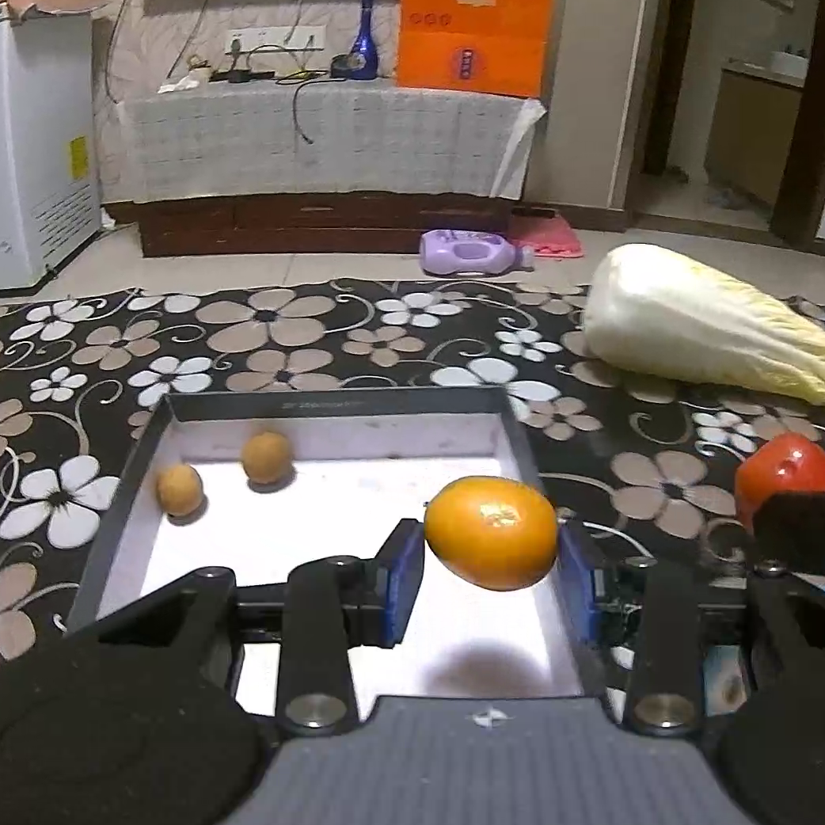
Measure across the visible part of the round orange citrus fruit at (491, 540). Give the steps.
Physical size: about 2.9 cm
Edges: (491, 477), (491, 591)
Apparent size = 591 - 477 = 114 px
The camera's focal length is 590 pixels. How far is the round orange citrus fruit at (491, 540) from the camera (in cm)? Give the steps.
Depth = focal length * physical size / apparent size = 590 * 2.9 / 114 = 15.0 cm
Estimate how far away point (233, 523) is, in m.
0.25
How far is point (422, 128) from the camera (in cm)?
152.0
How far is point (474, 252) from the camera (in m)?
1.62
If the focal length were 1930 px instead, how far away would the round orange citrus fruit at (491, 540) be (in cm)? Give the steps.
Depth = focal length * physical size / apparent size = 1930 * 2.9 / 114 = 49.1 cm
